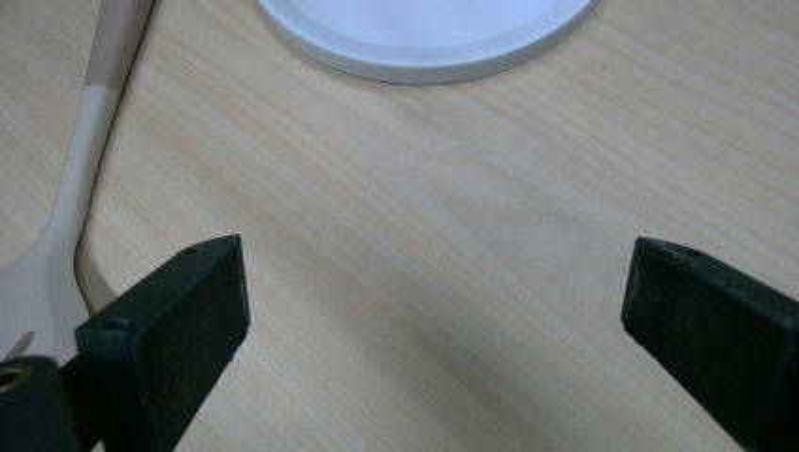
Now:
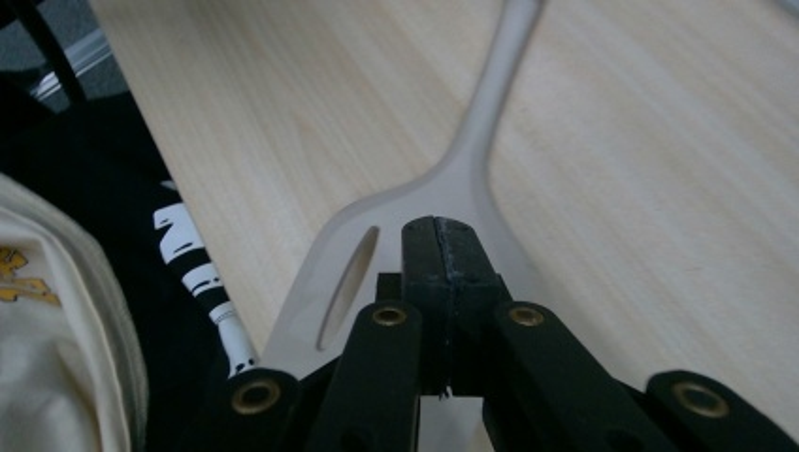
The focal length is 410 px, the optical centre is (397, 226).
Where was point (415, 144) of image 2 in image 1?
[22, 232]
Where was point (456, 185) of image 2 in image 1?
[59, 261]
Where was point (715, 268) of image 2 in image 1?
[271, 273]
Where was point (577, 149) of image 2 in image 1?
[161, 202]
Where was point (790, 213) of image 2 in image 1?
[320, 213]
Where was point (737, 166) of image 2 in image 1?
[282, 185]
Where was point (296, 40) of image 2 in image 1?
out of view
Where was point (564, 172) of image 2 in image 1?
[152, 224]
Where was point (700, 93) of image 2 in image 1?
[252, 133]
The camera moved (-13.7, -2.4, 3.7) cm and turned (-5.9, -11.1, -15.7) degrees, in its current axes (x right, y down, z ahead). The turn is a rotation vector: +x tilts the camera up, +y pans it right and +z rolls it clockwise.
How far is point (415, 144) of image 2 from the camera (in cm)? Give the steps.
Match in image 1: (22, 232)
Lens distortion: small
Corrected for the turn = (22, 232) rotated by (5.9, 11.1, 15.7) degrees = (158, 113)
Parallax in x = 158 - 415 = -257 px
Pixels from centre = 158 - 397 = -239 px
Depth = (focal length * move right - pixels from centre * move ahead) / parallax = (410 * (-13.7) - (-239) * 3.7) / (-257) = (-5617 - (-884.3)) / (-257) = -4732.7 / (-257) = 18.4 cm
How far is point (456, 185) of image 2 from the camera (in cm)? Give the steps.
Match in image 1: (59, 261)
Lens distortion: small
Corrected for the turn = (59, 261) rotated by (5.9, 11.1, 15.7) degrees = (181, 145)
Parallax in x = 181 - 456 = -275 px
Pixels from centre = 181 - 397 = -216 px
Depth = (focal length * move right - pixels from centre * move ahead) / parallax = (410 * (-13.7) - (-216) * 3.7) / (-275) = (-5617 - (-799.2)) / (-275) = -4817.8 / (-275) = 17.5 cm
